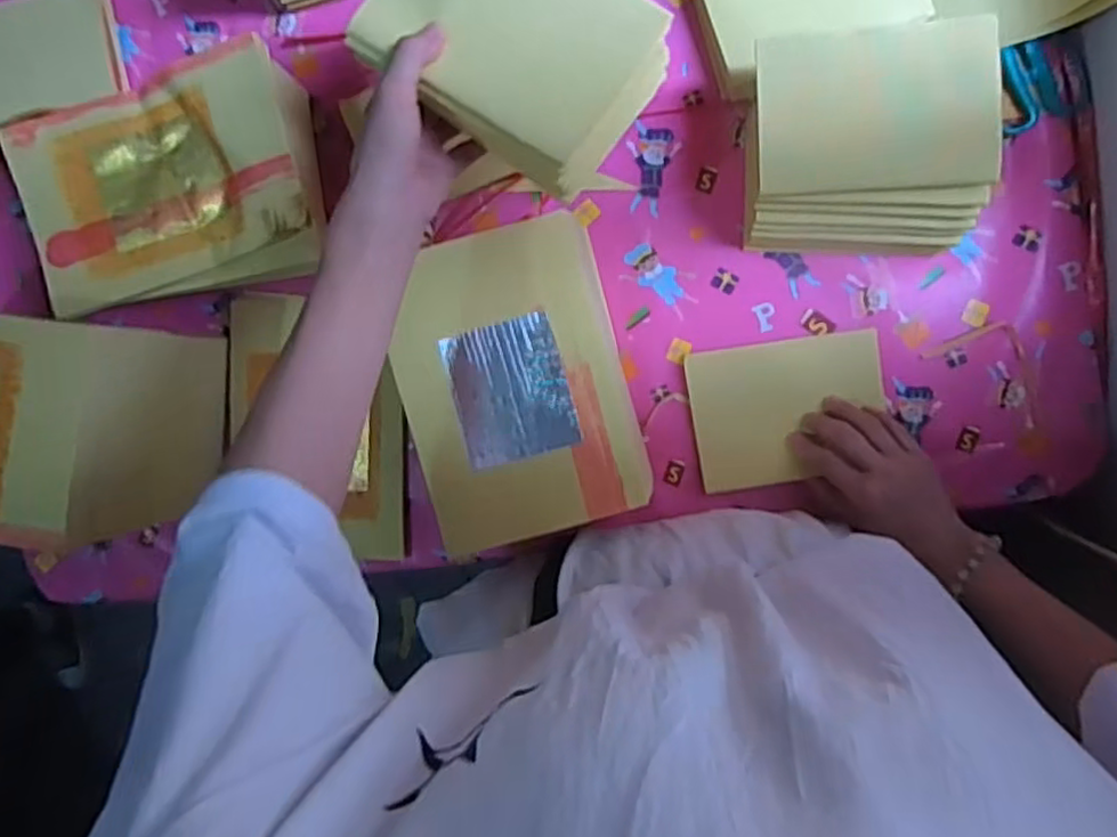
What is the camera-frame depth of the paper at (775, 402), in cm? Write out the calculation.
Edge pixels: (692, 426), (886, 398)
Physical span parallel to the image plane ≈ 16.8 cm
Span in pixels = √((886 - 692)² + (426 - 398)²) = 196 px
Focal length ≈ 760 px
Depth = focal length × physical span / span in pixels = 760 × 16.8 / 196 = 65.1 cm
